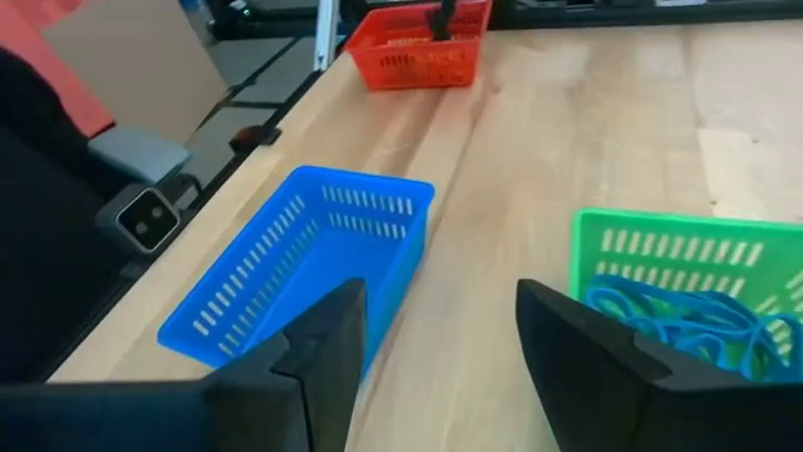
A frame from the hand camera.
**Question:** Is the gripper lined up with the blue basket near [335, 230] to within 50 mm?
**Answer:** No

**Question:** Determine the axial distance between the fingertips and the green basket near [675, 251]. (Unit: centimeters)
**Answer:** 11.0 cm

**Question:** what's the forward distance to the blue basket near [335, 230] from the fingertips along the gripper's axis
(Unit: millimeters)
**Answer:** 208 mm

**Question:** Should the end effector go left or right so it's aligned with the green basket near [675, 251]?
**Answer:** Right

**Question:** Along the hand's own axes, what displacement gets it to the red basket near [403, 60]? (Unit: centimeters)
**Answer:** Left 1.0 cm, up 6.8 cm, forward 38.4 cm

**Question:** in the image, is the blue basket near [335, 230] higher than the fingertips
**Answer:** Yes

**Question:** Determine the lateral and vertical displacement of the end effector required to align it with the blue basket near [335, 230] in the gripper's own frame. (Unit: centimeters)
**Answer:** Left 6.4 cm, down 6.3 cm

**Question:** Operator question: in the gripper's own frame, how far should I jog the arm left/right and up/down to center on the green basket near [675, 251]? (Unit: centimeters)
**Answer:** Right 14.2 cm, down 3.7 cm

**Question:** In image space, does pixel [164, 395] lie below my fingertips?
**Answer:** Yes

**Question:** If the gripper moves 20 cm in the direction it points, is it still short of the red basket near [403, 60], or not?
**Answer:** Yes

